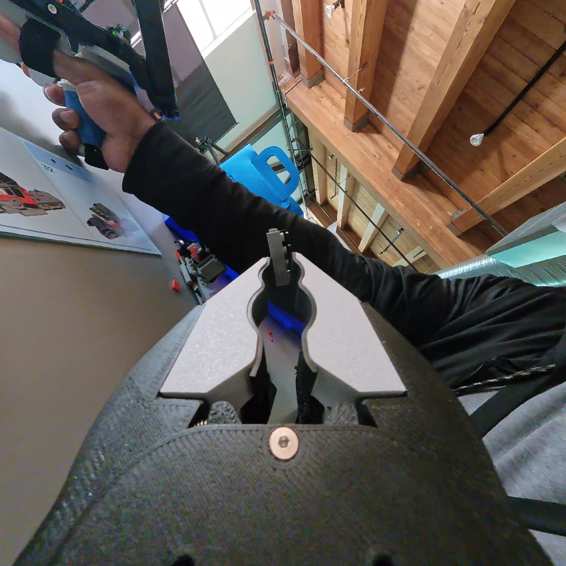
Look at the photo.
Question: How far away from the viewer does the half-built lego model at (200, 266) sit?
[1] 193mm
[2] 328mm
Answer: [2]

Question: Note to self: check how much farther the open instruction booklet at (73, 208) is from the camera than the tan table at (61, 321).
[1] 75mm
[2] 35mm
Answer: [1]

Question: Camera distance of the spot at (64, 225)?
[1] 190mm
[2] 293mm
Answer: [1]

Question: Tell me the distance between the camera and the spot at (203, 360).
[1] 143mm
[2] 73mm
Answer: [2]

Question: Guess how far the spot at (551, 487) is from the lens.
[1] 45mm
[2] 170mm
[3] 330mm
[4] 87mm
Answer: [2]

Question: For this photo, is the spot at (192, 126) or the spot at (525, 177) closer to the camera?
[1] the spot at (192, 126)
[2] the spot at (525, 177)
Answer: [2]

